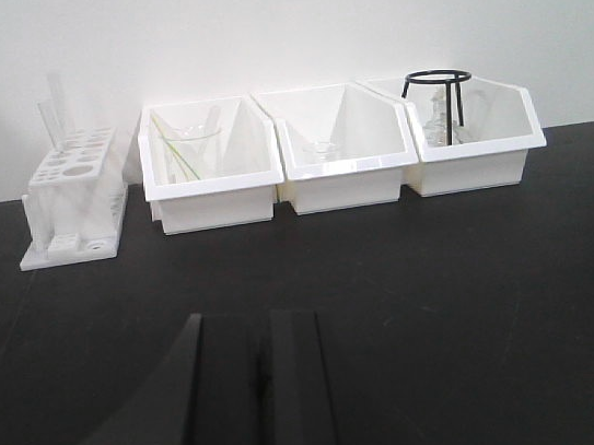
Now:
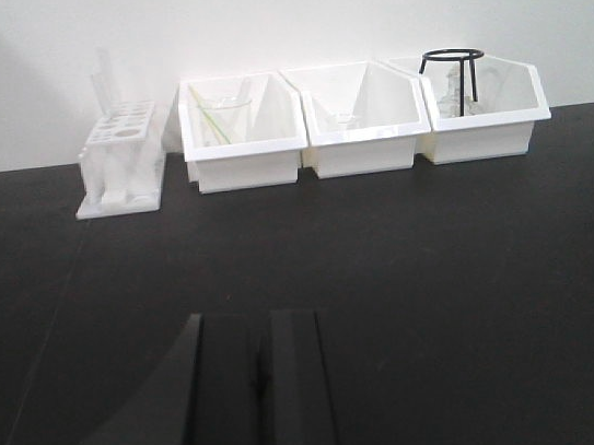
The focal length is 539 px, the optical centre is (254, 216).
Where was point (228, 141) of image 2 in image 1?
[195, 175]
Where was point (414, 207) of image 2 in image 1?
[405, 249]
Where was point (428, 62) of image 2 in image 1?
[411, 85]
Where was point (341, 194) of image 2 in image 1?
[323, 234]
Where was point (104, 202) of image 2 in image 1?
[52, 250]
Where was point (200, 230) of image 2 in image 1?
[164, 282]
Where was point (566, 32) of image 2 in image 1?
[551, 51]
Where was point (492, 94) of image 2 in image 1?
[480, 118]
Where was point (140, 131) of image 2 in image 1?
[93, 168]
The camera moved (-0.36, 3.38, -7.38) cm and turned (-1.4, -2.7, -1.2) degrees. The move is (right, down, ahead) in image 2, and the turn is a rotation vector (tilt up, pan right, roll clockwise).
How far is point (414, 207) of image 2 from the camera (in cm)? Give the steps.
Match in image 1: (405, 249)
Lens distortion: small
Without the rotation = (405, 249) rotated by (1.4, 2.7, 1.2) degrees = (432, 240)
Disparity in y = 240 - 207 = 33 px
Pixels from centre = 240 - 216 = 24 px
Depth = (focal length * move down - pixels from centre * move ahead) / disparity = (539 * 3.38 - 24 * (-7.38)) / 33 = (1821.82 - (-177.12)) / 33 = 1998.94 / 33 = 60.6 cm
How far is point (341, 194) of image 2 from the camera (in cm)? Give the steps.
Match in image 1: (323, 234)
Lens distortion: small
Without the rotation = (323, 234) rotated by (1.4, 2.7, 1.2) degrees = (349, 223)
Disparity in y = 223 - 194 = 29 px
Pixels from centre = 223 - 216 = 7 px
Depth = (focal length * move down - pixels from centre * move ahead) / disparity = (539 * 3.38 - 7 * (-7.38)) / 29 = (1821.82 - (-51.66)) / 29 = 1873.48 / 29 = 64.6 cm
